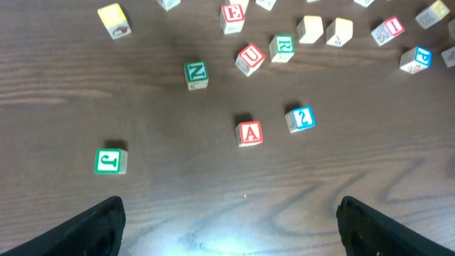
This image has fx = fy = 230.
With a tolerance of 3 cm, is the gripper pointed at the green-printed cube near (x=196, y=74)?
No

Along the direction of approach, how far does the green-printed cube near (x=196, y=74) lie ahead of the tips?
0.250 m

